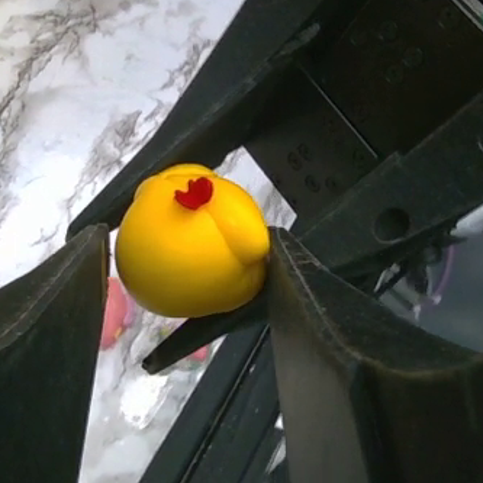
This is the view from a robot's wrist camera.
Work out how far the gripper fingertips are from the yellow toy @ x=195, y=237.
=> 2.3 cm
